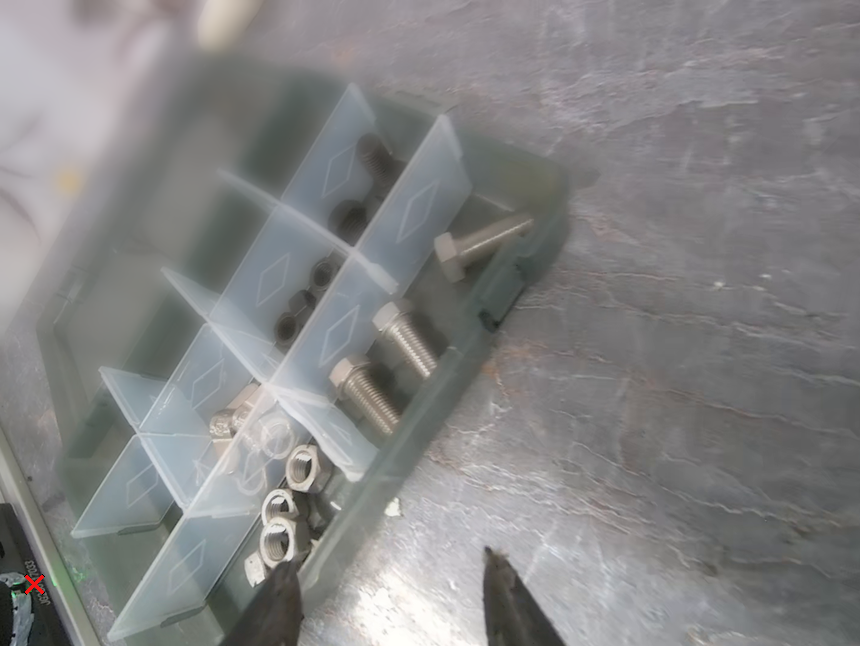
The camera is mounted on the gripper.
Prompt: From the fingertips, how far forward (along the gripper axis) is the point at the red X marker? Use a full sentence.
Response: The approach depth from the fingertips to the point at the red X marker is about 6.0 inches.

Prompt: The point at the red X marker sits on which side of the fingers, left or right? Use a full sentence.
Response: Relative to the gripper, the point at the red X marker is on the left.

